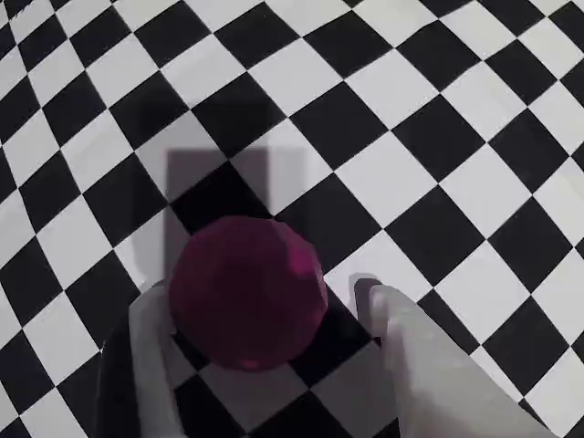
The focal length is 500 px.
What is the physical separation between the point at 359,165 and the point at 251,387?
0.214 ft

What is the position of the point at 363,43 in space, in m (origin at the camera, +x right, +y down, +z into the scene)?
(0.011, -0.053, 0.146)

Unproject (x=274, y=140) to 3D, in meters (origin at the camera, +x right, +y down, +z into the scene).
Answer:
(-0.015, -0.020, 0.137)

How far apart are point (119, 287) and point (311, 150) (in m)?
0.065

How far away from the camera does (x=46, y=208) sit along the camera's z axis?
130mm

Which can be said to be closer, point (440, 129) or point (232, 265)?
point (232, 265)

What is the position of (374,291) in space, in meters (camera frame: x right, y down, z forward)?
(0.011, 0.018, 0.117)

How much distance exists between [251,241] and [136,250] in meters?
0.043

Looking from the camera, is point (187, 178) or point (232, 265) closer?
point (232, 265)

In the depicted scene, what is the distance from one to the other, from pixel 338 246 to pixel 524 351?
0.192 ft

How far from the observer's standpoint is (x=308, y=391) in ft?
0.387

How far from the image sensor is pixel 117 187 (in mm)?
132

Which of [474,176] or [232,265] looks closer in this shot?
[232,265]

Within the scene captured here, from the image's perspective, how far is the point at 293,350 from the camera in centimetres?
10.5

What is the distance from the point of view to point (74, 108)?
140mm

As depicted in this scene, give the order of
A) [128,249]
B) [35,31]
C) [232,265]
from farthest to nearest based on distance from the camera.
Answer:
[35,31], [128,249], [232,265]

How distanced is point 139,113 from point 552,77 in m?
0.133

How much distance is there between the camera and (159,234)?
12.8cm

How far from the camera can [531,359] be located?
4.74 inches

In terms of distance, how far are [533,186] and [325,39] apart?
7.7 centimetres

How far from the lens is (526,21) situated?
15.2cm

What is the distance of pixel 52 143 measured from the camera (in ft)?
0.447

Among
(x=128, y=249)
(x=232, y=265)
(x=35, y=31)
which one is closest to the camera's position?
(x=232, y=265)
